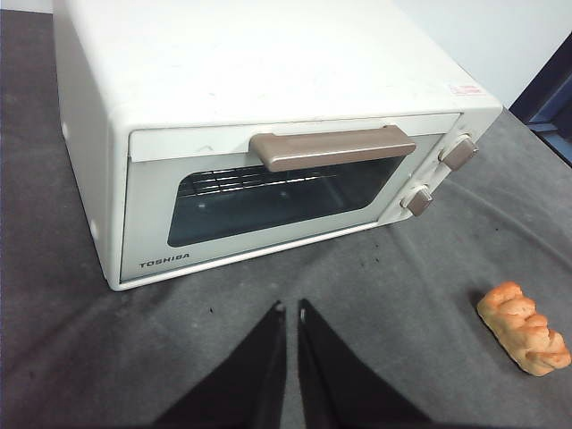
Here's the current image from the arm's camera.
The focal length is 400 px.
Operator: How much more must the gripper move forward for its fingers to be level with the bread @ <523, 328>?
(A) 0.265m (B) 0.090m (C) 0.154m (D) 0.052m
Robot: (A)
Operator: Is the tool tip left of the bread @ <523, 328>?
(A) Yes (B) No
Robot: (A)
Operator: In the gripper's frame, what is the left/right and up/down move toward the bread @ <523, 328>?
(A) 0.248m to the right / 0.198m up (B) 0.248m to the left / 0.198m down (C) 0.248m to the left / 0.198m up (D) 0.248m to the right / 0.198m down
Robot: (D)
